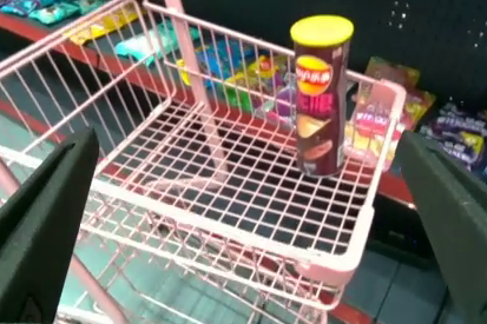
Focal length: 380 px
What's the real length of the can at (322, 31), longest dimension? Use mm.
209mm.

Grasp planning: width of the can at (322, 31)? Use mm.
59mm.

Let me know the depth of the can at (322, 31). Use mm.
432mm.

